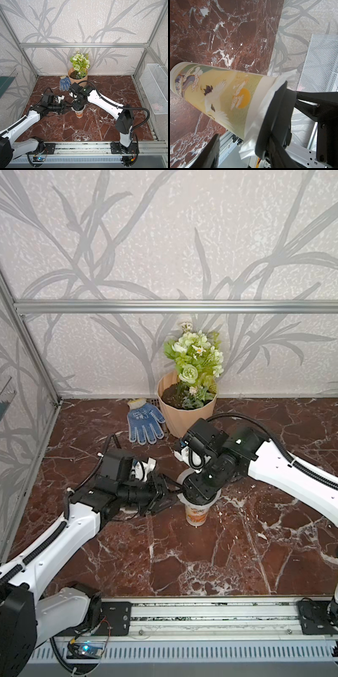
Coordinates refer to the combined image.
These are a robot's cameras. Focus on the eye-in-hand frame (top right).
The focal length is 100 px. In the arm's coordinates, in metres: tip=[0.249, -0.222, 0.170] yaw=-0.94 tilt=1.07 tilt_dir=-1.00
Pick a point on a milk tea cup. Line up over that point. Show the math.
Milk tea cup: pixel (222, 92)
Spot straight below the gripper: (217, 123)
Offset right in the image: about 0.015 m
Offset up in the image: about 0.027 m
Image right, in the arm's axes = (cos(yaw), sin(yaw)) = (cos(-0.94), sin(-0.94)) = (0.590, -0.808)
Image up, in the arm's axes = (-sin(yaw), cos(yaw)) = (0.808, 0.590)
Move = offset right * image right + offset up * image up = 0.015 * (0.590, -0.808) + 0.027 * (0.808, 0.590) = (0.031, 0.004) m
Goal = tip + move = (0.249, -0.222) + (0.031, 0.004) = (0.280, -0.218) m
Length of the move = sqrt(0.031^2 + 0.004^2) = 0.031 m
Lined up before the move (within 0.02 m)? 0.031 >= 0.02, so no
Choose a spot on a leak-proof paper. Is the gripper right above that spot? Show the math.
Leak-proof paper: pixel (256, 125)
Spot straight below the gripper: (217, 123)
Offset right in the image: about 0.004 m
Offset up in the image: about 0.019 m
Image right, in the arm's axes = (cos(yaw), sin(yaw)) = (cos(-0.94), sin(-0.94)) = (0.590, -0.808)
Image up, in the arm's axes = (-sin(yaw), cos(yaw)) = (0.808, 0.590)
Move = offset right * image right + offset up * image up = 0.004 * (0.590, -0.808) + 0.019 * (0.808, 0.590) = (0.018, 0.008) m
Goal = tip + move = (0.249, -0.222) + (0.018, 0.008) = (0.267, -0.214) m
Length of the move = sqrt(0.018^2 + 0.008^2) = 0.01970 m
Lined up (within 0.02 m)? 0.01970 < 0.02, so yes
